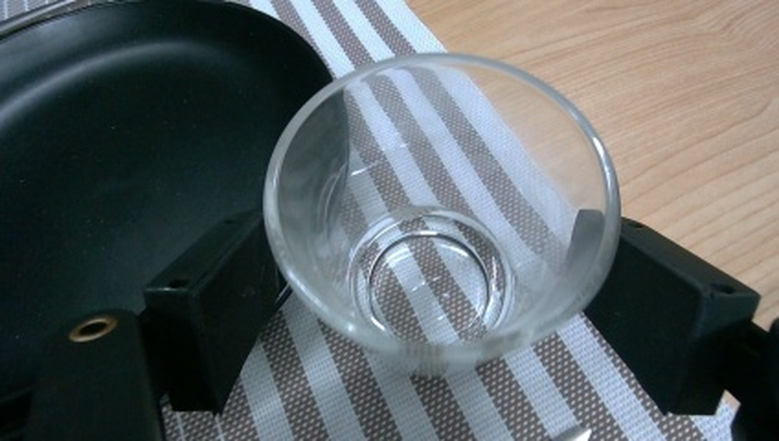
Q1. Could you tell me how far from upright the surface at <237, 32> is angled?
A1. 56°

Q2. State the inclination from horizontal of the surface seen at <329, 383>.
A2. 1°

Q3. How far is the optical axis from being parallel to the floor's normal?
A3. 26°

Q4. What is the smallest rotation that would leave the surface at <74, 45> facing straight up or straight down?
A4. 33°

